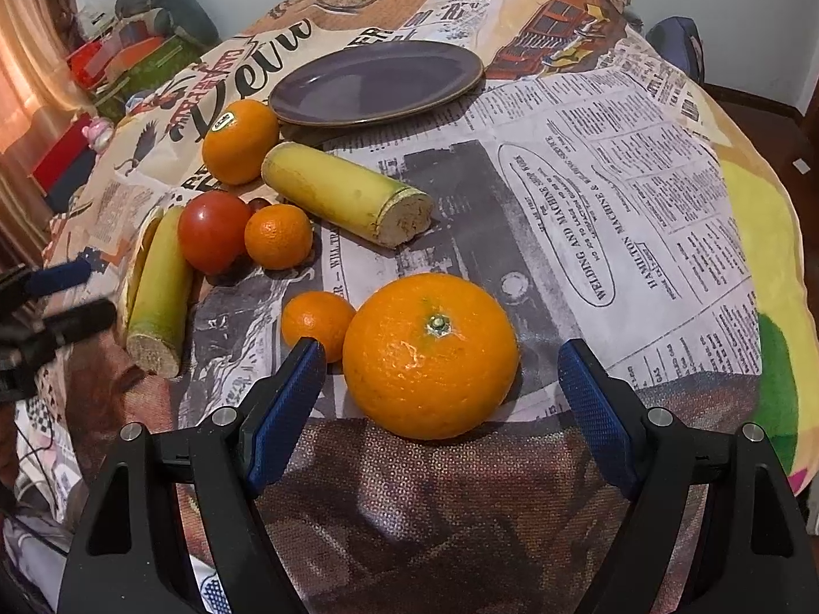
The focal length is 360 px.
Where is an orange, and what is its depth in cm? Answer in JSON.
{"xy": [430, 357], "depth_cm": 10.8}
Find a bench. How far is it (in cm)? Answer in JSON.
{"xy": [624, 195], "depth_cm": 18.8}
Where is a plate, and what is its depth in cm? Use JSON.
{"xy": [375, 82], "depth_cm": 30.4}
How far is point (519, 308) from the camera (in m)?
0.160
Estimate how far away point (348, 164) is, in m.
0.188
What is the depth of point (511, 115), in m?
0.253
